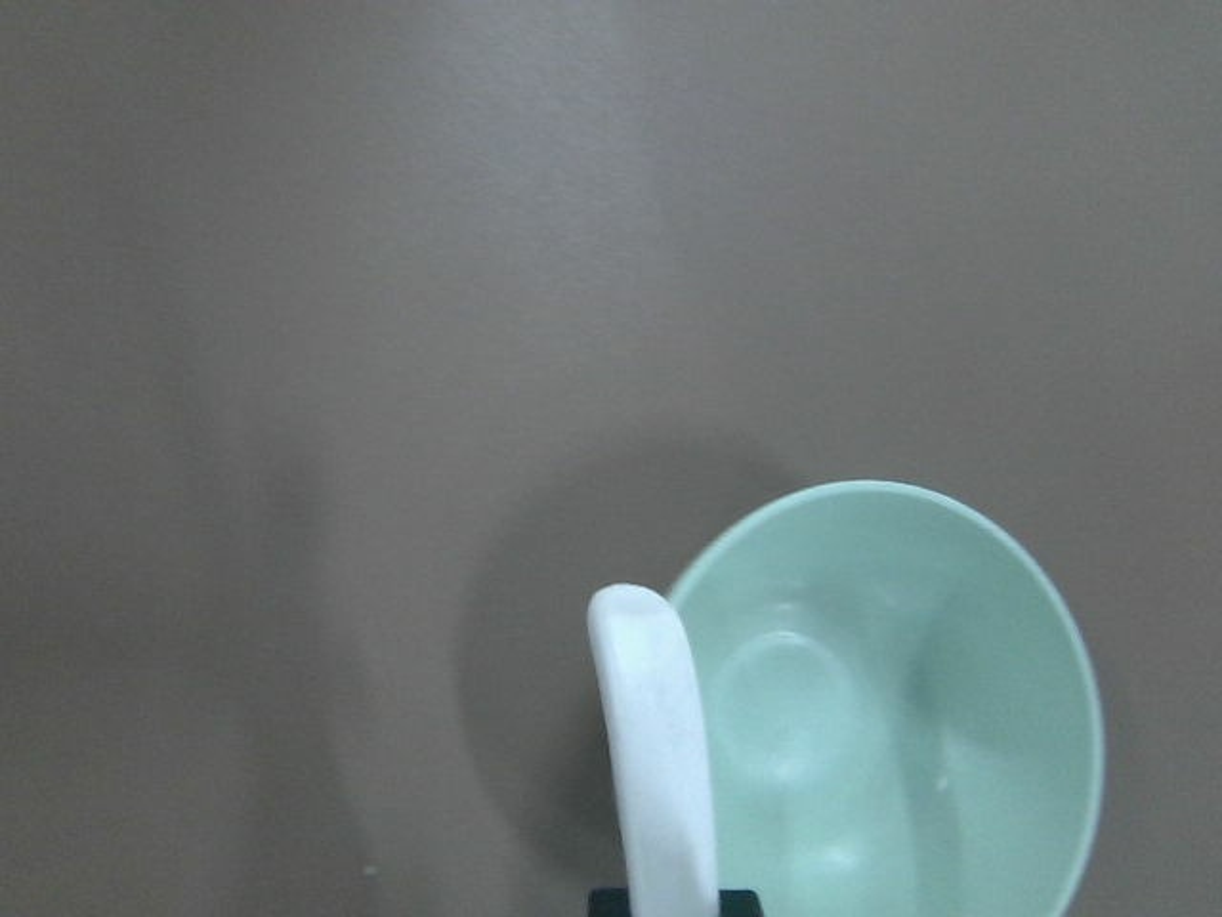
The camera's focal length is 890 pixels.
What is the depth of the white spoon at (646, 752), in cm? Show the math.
Actual size ≈ 1.5 cm
Edge pixels: (612, 758), (704, 744)
Size in pixels = sqrt((704 - 612)^2 + (758 - 744)^2) = 93 px
Distance from the camera = focal length * actual size / size in pixels = 890 * 1.5 / 93 = 14.4 cm
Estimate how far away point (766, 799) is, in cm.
26.0
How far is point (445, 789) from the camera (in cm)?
24.0
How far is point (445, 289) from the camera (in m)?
0.265
